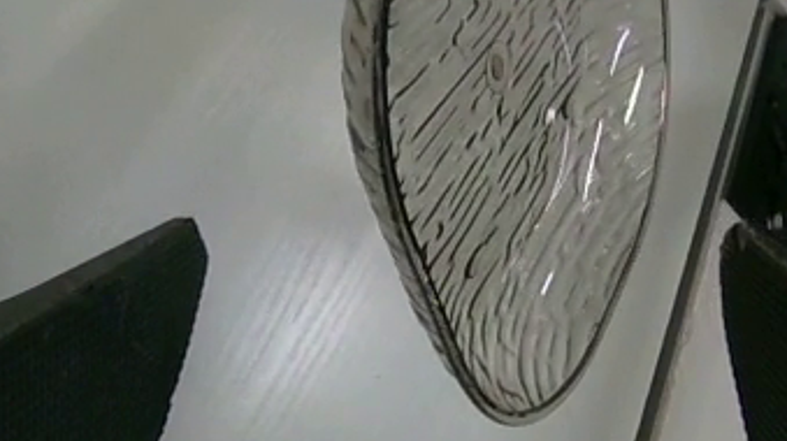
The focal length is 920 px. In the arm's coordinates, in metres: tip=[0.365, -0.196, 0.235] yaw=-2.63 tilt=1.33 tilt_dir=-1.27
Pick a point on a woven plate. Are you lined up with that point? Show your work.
Woven plate: at (504, 29)
Going straight down, the gripper lands at: (49, 361)
Gap right in the picture ≈ 0.034 m
Gap up in the picture ≈ 0.060 m
Picture right, in the arm's axes = (cos(yaw), sin(yaw)) = (cos(-2.63), sin(-2.63)) = (-0.872, -0.490)
Picture up, in the arm's axes = (-sin(yaw), cos(yaw)) = (0.490, -0.872)
Move = gap right · picture right + gap up · picture up = 0.034 · (-0.872, -0.490) + 0.060 · (0.490, -0.872) = (0.000, -0.069) m
New position = tip + move = (0.365, -0.196) + (0.000, -0.069) = (0.365, -0.265) m
Distance to move = √(0.000² + (-0.069)²) = 0.069 m
Lined up (within 0.02 m)? 0.069 ≥ 0.02, so no
